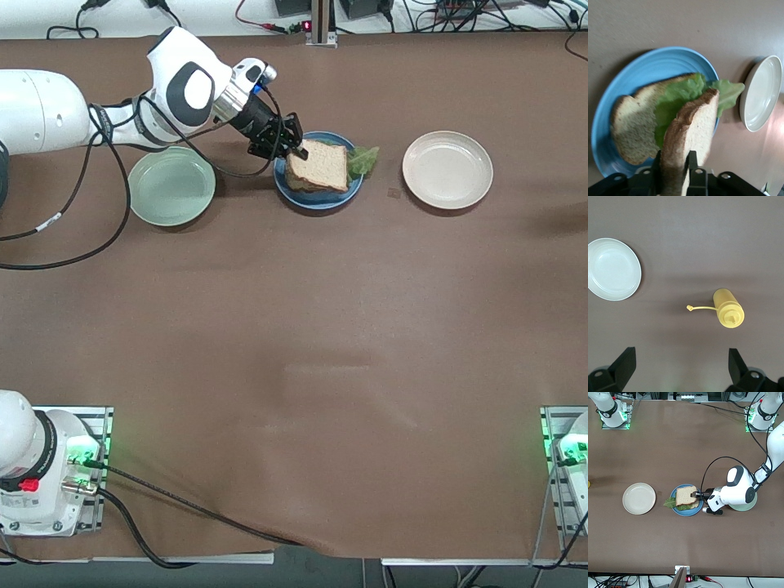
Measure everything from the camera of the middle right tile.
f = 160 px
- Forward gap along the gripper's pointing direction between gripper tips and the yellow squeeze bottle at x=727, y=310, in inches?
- Something like 7.4 inches.
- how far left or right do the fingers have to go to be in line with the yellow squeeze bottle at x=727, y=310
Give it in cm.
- Approximately 8.7 centimetres right.
